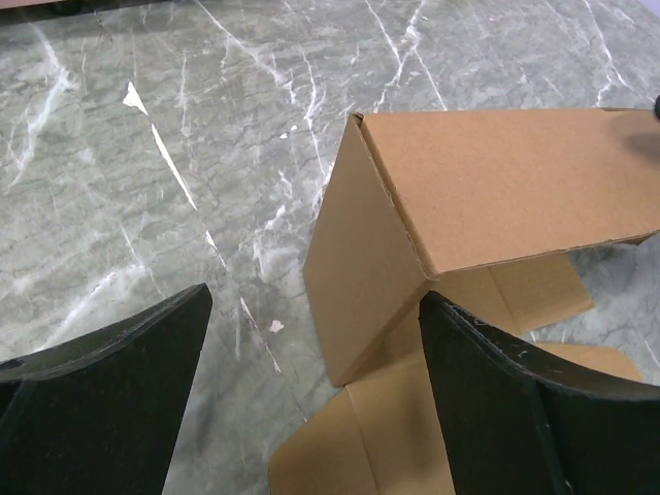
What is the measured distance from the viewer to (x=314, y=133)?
10.08 inches

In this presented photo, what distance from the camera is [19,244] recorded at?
0.181 m

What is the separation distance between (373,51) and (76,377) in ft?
1.021

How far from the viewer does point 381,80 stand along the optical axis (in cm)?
29.7

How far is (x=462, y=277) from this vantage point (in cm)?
22.7

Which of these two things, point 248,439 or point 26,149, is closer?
point 248,439

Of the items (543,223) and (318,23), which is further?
(318,23)

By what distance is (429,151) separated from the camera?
12.3 centimetres

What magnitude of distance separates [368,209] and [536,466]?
3.15 inches

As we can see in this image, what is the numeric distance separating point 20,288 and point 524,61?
406mm

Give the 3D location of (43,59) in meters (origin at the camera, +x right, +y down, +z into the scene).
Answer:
(-0.168, -0.113, 0.236)

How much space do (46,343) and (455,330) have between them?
0.528ft

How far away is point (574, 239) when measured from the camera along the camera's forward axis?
0.116 metres

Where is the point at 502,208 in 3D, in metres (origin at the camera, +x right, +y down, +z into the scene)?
(0.050, -0.012, 0.117)

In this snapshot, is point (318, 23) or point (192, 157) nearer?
point (192, 157)

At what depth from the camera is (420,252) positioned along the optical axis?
10.4 centimetres

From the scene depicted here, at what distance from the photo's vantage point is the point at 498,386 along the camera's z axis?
0.267 ft
